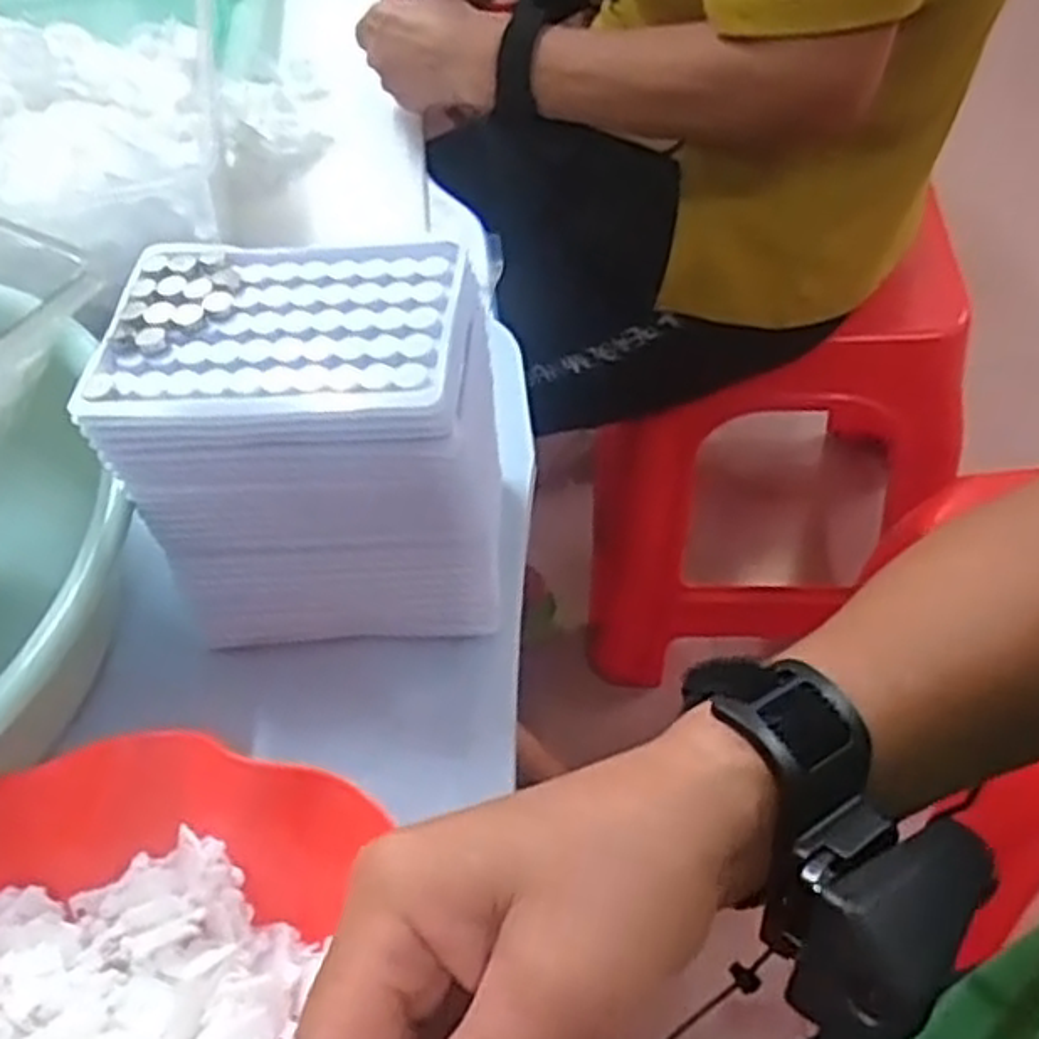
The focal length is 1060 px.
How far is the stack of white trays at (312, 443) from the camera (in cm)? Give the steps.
Edge pixels: (71, 416), (496, 416)
Real size ≈ 17.1 cm
Apparent size = 496 - 71 = 425 px
Distance from the camera = focal length · real size / apparent size = 1060 · 17.1 / 425 = 42.6 cm
